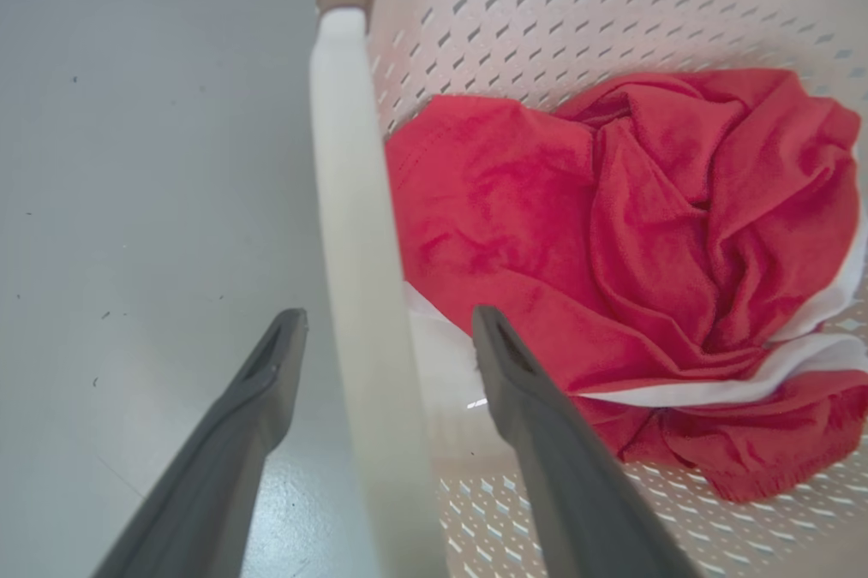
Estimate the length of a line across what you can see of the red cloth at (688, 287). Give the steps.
Physical span ≈ 15.5 cm
Endpoints: (436, 305), (833, 277)
Span in the image = √((833 − 436)² + (305 − 277)²) = 398 px
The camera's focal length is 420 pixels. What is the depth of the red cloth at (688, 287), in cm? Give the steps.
Distance = focal length × physical span ÷ span in the image = 420 × 15.5 ÷ 398 = 16.4 cm
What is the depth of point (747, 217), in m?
0.16
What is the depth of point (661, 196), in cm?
17.4
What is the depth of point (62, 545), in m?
0.22
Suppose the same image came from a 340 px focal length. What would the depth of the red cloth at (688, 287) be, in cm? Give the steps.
Distance = focal length × physical span ÷ span in the image = 340 × 15.5 ÷ 398 = 13.2 cm
